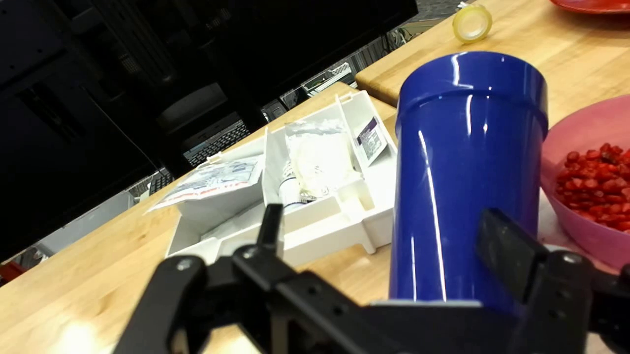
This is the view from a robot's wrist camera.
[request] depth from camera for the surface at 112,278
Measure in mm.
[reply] approx. 431mm
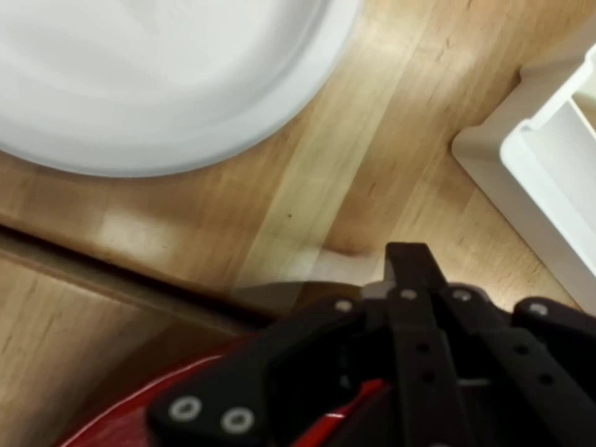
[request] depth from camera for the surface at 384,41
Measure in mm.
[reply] approx. 175mm
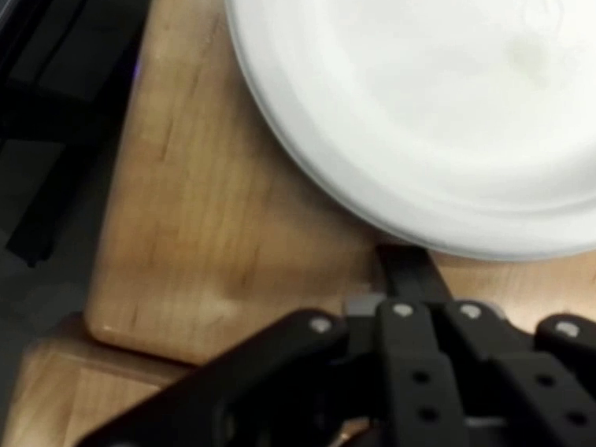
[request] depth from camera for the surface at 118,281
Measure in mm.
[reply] approx. 176mm
